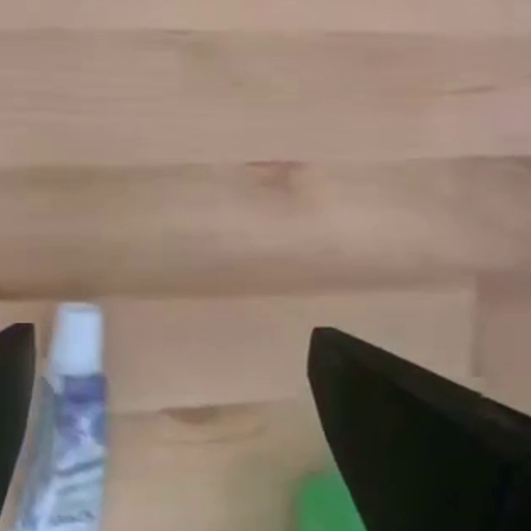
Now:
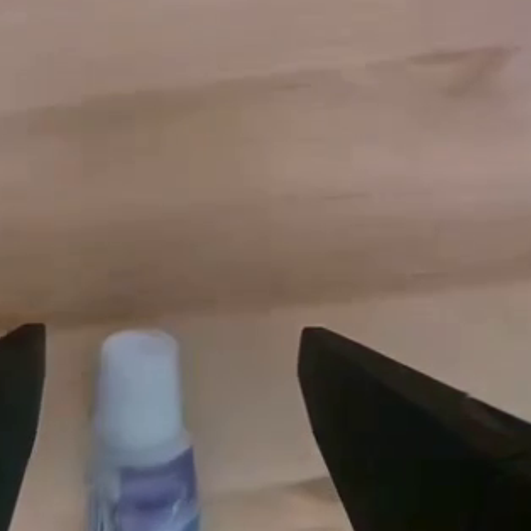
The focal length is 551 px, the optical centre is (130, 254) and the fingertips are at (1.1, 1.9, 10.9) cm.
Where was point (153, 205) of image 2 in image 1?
[91, 229]
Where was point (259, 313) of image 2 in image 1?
[150, 299]
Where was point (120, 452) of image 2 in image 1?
[63, 367]
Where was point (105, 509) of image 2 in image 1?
[51, 398]
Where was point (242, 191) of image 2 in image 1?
[144, 228]
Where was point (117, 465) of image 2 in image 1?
[61, 373]
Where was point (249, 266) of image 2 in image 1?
[146, 270]
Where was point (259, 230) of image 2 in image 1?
[153, 251]
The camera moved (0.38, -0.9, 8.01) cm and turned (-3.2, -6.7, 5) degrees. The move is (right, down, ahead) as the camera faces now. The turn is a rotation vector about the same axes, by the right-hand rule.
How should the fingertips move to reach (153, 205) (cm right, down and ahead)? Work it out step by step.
Match in image 1: (91, 229)
Lens distortion: small
With the camera's turn undone = (91, 229) rotated by (3.2, 6.7, -5) degrees = (152, 199)
Parallax in y = 199 - 205 = -6 px, too small to triangulate
Depth by eye ≈ 11.3 cm
Right of the camera = (x - centre x) * depth / focal length = (153 - 130) * 11.3 / 551 = 0.5 cm
Down from the camera = (y - centre y) * depth / focal length = (205 - 254) * 11.3 / 551 = -1.0 cm
Offset = (right, down, depth) - fingertips = (0.5, -1.0, 11.3) - (1.1, 1.9, 10.9) = (-0.6, -2.9, 0.4) cm
Would the fingertips close on that exact spot? no
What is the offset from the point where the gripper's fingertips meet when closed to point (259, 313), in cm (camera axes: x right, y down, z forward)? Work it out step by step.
Match in image 1: (150, 299)
Lens distortion: small
With the camera's turn undone = (150, 299) rotated by (3.2, 6.7, -5) degrees = (217, 264)
Parallax in y = 264 - 313 = -49 px
Pixels from centre = 264 - 254 = 10 px
Depth = (focal length * move down - pixels from centre * move ahead) / parallax = (551 * (-0.9) - 10 * 8.01) / (-49) = (-495.9 - 80.1) / (-49) = -576 / (-49) = 11.8 cm
Right of the camera = (x - centre x) * depth / focal length = (259 - 130) * 11.8 / 551 = 2.8 cm
Down from the camera = (y - centre y) * depth / focal length = (313 - 254) * 11.8 / 551 = 1.3 cm
Offset = (right, down, depth) - fingertips = (2.8, 1.3, 11.8) - (1.1, 1.9, 10.9) = (1.7, -0.6, 0.9) cm
Would the fingertips close on that exact spot? maybe
